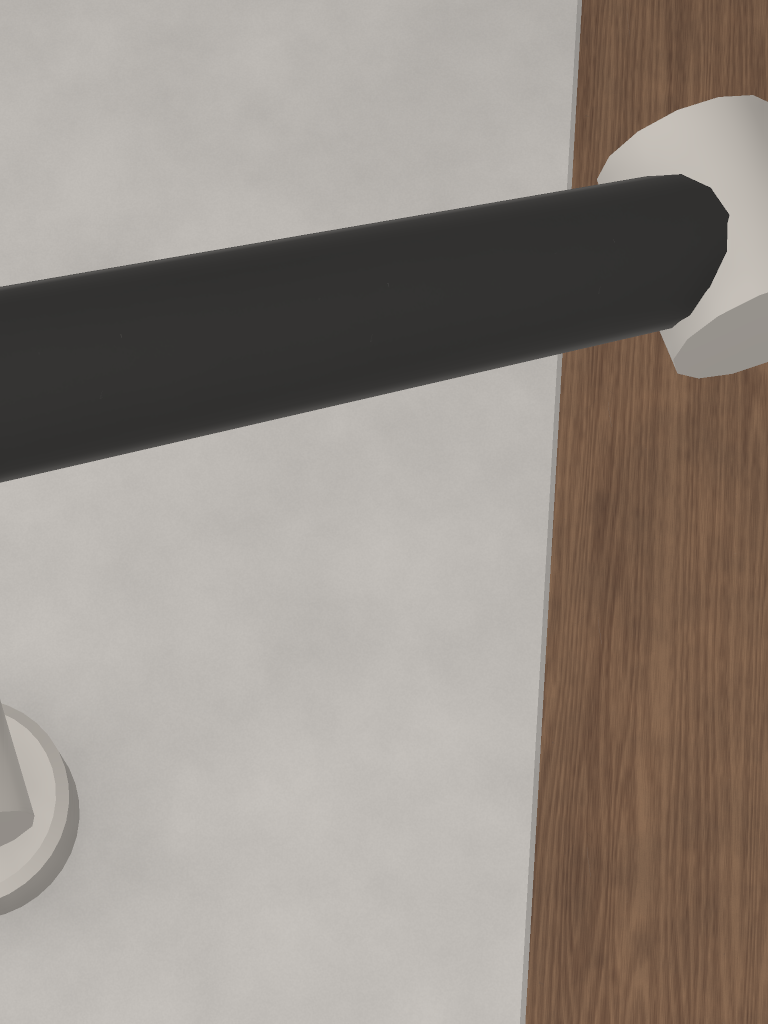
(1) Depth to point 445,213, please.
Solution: 56.7 centimetres.
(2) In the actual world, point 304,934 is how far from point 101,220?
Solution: 29.4 centimetres.
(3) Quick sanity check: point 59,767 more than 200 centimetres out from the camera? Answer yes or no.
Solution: No.
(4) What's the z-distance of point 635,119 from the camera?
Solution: 183.1 centimetres.
